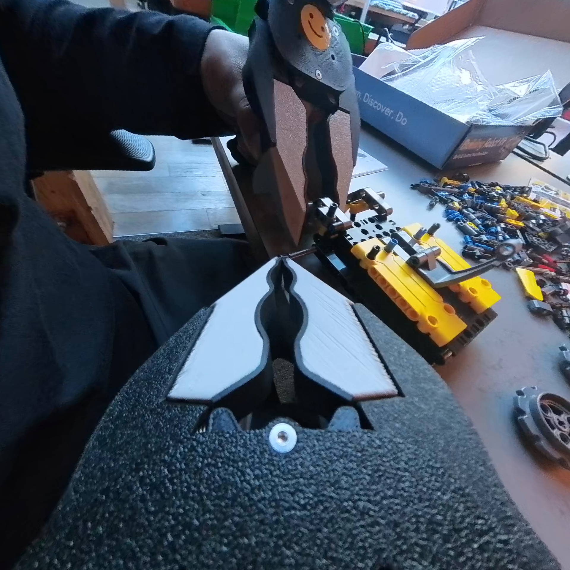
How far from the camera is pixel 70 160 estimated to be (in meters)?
0.27

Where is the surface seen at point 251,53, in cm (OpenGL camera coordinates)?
(-1.9, 13.4, -13.9)

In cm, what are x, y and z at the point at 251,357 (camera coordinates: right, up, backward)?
(-1.1, -2.2, -7.4)

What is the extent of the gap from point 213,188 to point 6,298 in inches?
56.13

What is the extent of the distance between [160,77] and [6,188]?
0.17 meters

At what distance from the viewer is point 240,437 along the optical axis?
51 millimetres

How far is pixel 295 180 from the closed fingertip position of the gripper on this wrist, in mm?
54

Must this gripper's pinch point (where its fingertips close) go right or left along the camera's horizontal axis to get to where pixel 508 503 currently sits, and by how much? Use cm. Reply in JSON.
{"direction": "right", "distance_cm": 4.4}

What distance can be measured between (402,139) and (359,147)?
0.232ft

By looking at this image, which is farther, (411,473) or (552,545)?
(552,545)

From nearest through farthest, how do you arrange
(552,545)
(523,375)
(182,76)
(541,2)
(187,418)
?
(187,418) < (552,545) < (523,375) < (182,76) < (541,2)

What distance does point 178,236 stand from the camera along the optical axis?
1101 millimetres

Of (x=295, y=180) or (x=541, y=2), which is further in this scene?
(x=541, y=2)

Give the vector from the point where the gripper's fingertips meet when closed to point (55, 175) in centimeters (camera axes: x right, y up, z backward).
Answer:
(-70.2, 32.1, -57.9)

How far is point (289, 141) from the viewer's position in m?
0.15

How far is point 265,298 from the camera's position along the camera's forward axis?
10.0cm

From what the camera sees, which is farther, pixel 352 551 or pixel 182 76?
pixel 182 76

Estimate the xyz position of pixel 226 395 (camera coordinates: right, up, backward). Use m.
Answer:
(-0.016, -0.030, -0.064)

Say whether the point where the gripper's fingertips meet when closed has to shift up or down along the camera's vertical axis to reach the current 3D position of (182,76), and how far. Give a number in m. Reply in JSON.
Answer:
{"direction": "up", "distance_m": 0.167}

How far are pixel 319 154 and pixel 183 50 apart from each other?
0.14 meters

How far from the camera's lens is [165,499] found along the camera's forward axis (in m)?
0.04

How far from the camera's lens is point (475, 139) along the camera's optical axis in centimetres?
31.5

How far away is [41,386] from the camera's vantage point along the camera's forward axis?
98 millimetres

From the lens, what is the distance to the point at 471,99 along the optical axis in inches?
14.43

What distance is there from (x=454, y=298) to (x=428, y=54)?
45.2 centimetres

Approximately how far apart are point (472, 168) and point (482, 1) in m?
0.48

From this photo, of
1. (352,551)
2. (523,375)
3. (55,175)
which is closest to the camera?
(352,551)
